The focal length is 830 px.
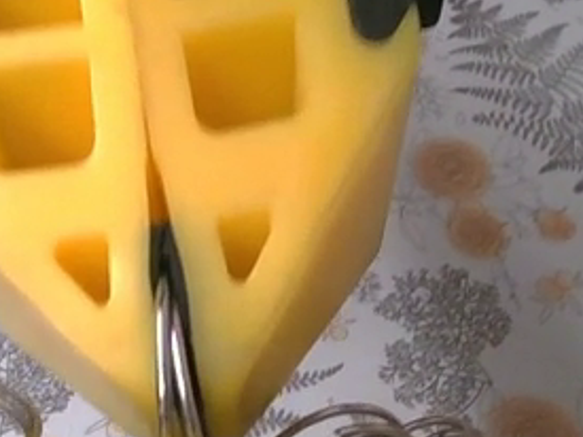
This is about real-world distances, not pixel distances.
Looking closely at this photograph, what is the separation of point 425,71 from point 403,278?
14.2cm

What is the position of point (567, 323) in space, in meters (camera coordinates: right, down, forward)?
(0.122, 0.048, 0.392)

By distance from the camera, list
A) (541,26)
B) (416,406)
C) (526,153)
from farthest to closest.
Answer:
(541,26) → (526,153) → (416,406)

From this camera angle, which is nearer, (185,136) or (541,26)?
(185,136)

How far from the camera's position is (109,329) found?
68 mm

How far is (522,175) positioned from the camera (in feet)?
1.454

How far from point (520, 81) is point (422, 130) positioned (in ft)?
0.230

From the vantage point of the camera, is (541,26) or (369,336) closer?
(369,336)

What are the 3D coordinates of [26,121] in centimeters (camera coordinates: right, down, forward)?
(-2.5, -0.9, 7.6)

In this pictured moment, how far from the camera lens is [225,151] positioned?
72 millimetres

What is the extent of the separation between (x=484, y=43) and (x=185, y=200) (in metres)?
0.458

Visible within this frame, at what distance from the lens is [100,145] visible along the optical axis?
0.071m

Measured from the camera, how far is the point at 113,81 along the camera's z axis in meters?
0.072

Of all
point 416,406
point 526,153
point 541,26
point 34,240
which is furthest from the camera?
point 541,26

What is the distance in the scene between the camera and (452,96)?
47.3cm

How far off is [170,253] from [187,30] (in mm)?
20

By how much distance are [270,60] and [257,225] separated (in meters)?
0.017

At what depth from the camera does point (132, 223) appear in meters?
0.069

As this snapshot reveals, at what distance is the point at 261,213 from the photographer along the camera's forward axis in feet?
0.234

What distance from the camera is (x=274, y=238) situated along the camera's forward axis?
7.1 cm

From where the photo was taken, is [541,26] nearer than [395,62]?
No

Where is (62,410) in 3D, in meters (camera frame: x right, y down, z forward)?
(-0.097, 0.081, 0.339)
